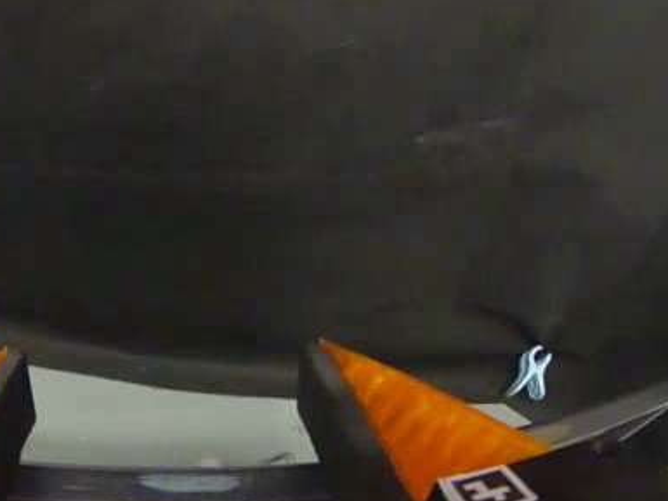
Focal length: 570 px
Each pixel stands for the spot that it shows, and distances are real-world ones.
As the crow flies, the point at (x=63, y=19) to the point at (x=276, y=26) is 21.9 cm.
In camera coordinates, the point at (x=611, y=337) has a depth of 102.9 cm.
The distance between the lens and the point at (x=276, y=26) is 51.7 cm.
